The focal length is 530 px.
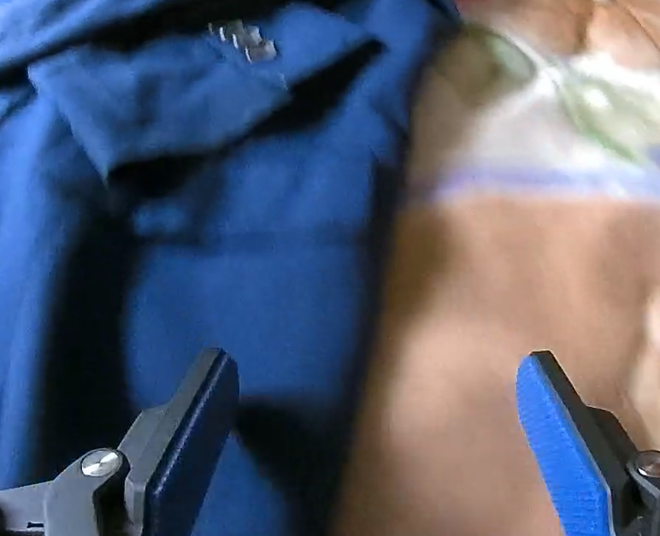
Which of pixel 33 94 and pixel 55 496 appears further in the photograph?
pixel 33 94

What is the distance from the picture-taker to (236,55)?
223 millimetres

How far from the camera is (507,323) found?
147 millimetres

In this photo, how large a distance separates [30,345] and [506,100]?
0.670 ft

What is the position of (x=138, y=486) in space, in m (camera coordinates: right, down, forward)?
(-0.029, 0.033, 0.071)

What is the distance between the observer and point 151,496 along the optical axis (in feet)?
0.233

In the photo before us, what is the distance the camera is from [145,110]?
20.0 centimetres

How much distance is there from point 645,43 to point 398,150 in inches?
7.05

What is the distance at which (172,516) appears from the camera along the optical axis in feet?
0.244

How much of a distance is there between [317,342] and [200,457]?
0.193ft

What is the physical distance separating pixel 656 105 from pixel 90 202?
0.245 m

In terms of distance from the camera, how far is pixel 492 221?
0.169m

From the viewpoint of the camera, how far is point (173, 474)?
0.078 metres

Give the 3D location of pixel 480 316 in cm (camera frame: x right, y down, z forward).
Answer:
(4.3, 1.5, 14.9)

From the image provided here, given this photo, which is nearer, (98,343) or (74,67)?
(98,343)

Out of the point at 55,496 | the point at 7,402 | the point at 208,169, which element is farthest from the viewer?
the point at 208,169

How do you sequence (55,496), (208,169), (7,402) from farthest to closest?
(208,169) > (7,402) > (55,496)

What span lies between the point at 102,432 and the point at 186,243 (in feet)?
0.219

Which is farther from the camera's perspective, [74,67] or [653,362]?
[74,67]

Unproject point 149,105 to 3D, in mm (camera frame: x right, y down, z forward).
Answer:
(-76, -65, 202)

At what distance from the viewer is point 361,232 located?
162mm

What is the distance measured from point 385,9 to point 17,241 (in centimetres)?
19.0

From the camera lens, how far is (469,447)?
0.415ft
